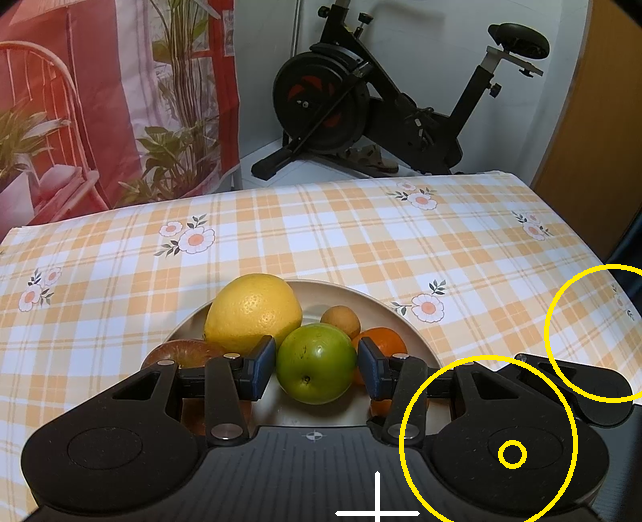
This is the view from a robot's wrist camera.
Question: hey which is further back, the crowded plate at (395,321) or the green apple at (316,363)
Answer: the crowded plate

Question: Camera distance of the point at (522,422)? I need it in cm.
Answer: 5.4 cm

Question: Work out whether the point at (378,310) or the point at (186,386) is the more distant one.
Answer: the point at (378,310)

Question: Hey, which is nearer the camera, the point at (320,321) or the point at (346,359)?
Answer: the point at (346,359)

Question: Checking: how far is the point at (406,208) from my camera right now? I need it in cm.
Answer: 33.9 cm

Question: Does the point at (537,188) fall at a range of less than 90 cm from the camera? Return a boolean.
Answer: true

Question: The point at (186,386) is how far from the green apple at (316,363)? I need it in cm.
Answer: 6.3 cm

